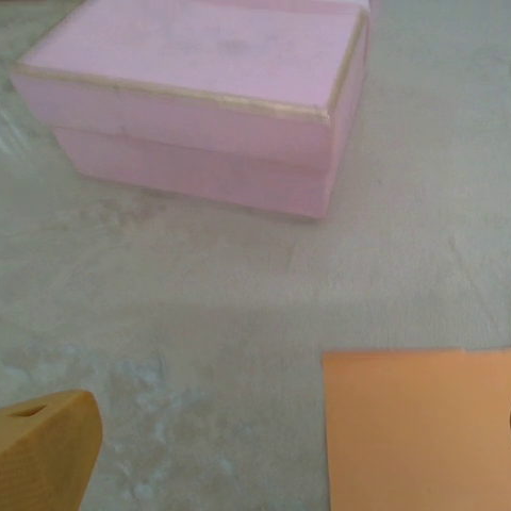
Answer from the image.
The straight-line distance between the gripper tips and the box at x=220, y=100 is 12.8 cm.
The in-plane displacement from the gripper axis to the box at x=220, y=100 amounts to 3.4 cm to the left and 5.3 cm up.
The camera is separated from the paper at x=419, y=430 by 16.0 cm.
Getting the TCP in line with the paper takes 4.6 cm to the right and 6.1 cm down.
